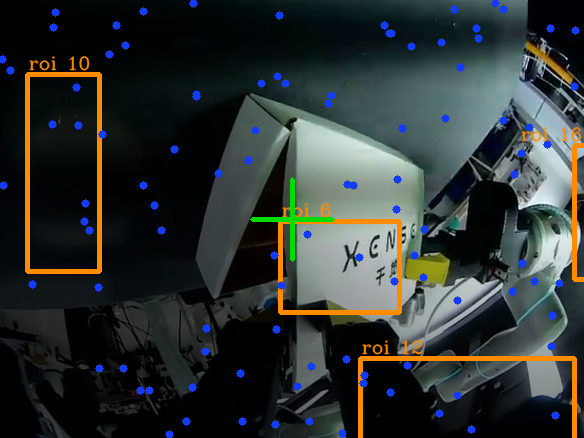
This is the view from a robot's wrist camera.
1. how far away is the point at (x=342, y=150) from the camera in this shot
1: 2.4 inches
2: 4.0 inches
2: 4.0 inches
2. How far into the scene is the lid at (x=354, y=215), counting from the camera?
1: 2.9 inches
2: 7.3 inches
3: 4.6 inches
3: 4.6 inches
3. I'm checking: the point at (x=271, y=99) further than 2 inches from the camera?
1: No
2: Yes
2: Yes
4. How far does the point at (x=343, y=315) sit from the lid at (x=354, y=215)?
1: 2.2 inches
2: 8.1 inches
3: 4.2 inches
1: 2.2 inches
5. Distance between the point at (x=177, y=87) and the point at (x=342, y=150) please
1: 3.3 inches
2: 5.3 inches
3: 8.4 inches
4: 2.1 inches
1: 3.3 inches
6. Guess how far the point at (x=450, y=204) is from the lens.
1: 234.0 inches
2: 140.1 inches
2: 140.1 inches
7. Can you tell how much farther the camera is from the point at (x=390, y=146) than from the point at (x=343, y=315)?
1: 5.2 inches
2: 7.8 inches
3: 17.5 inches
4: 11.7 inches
1: 5.2 inches
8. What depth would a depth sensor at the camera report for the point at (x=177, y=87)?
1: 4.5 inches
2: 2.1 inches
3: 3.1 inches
3: 3.1 inches
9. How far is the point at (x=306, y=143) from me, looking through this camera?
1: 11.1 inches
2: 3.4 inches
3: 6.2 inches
2: 3.4 inches
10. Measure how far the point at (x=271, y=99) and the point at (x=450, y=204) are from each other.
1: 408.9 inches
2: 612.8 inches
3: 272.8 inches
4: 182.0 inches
4: 182.0 inches
